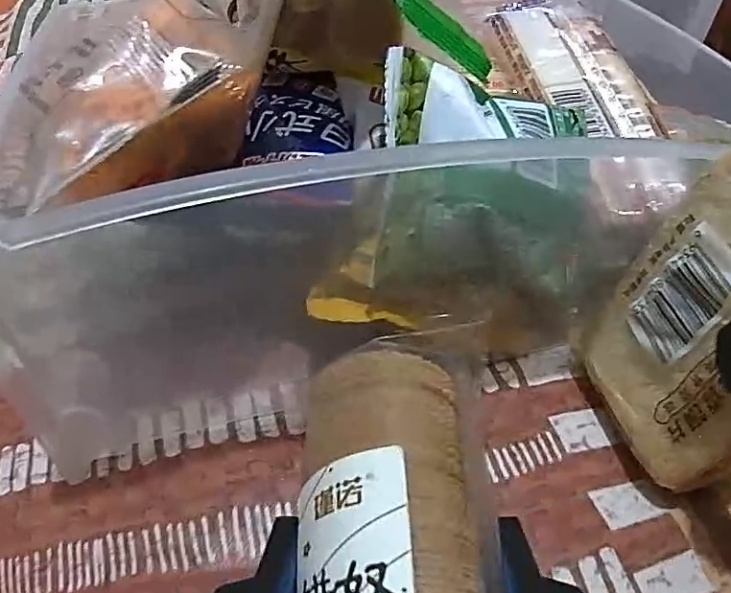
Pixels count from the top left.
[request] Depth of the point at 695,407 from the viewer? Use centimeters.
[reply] About 12.2 centimeters.
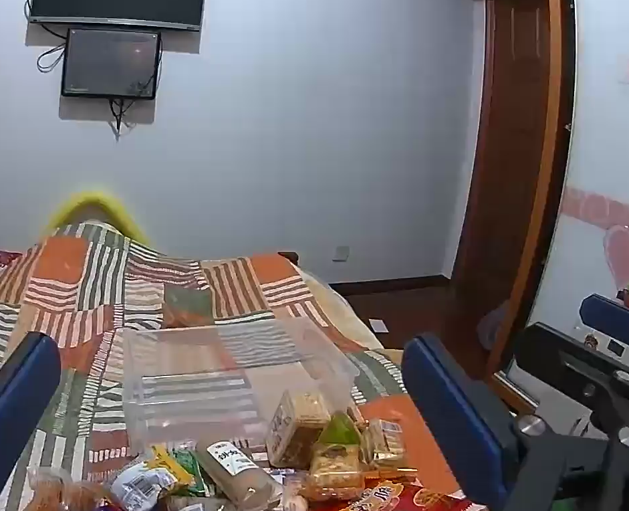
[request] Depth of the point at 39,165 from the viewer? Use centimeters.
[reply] About 140.8 centimeters.
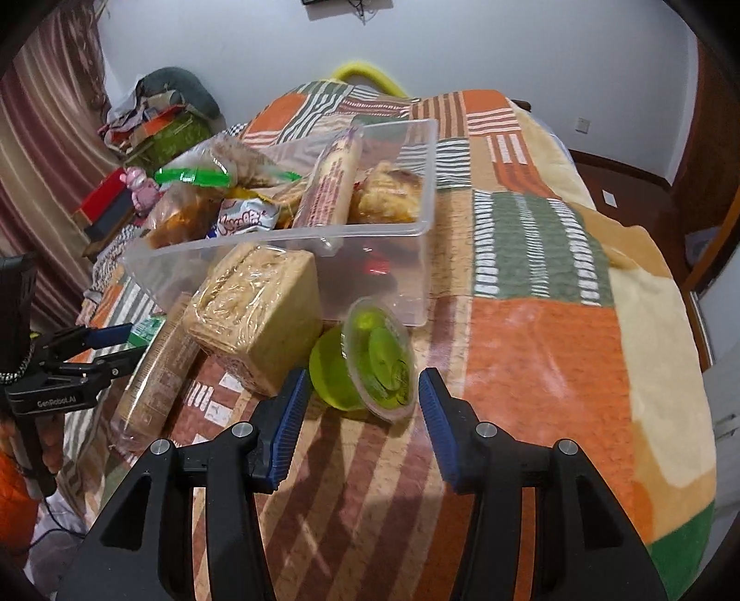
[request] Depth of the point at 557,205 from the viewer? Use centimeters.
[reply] About 18.8 centimeters.
